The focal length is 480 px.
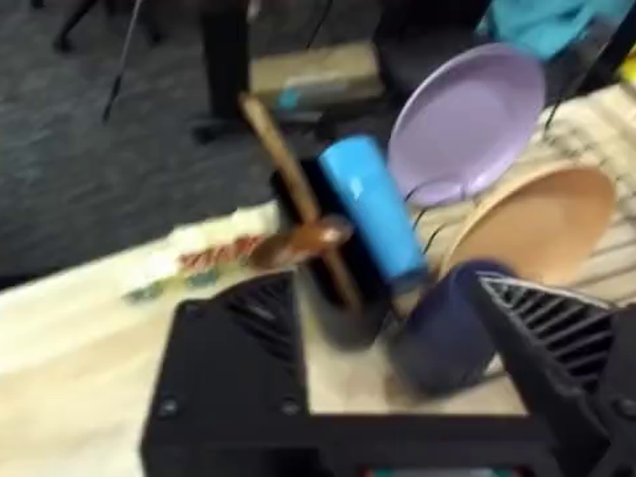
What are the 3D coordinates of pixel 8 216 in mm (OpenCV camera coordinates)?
(-1021, -72, 1512)

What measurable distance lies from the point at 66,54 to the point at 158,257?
6.445 ft

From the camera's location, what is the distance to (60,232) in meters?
1.499

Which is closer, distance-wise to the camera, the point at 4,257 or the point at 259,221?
the point at 259,221

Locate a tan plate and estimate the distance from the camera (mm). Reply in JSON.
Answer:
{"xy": [538, 217], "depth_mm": 457}

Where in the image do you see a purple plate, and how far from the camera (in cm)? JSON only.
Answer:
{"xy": [468, 118], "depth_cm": 52.1}

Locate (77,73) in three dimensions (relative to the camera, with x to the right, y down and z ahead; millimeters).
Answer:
(-1004, -689, 1942)

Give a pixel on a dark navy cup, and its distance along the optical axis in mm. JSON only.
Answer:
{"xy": [437, 337], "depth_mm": 360}

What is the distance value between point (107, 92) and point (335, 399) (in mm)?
1848

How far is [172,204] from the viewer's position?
160.3 centimetres

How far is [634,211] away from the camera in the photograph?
60.3 centimetres

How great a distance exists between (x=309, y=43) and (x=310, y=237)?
2.087m

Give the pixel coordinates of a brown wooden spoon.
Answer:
(282,157)

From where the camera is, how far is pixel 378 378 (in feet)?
1.496

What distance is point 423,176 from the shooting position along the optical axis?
1.756 feet

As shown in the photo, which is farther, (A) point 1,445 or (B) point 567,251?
(B) point 567,251

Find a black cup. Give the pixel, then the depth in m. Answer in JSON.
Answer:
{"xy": [339, 316], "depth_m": 0.356}

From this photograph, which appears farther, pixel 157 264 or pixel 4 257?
pixel 4 257

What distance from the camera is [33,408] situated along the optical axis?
40.8 cm

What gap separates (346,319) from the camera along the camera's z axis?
36.2cm

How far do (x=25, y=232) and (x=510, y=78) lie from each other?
1.510 meters

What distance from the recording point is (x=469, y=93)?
19.81 inches
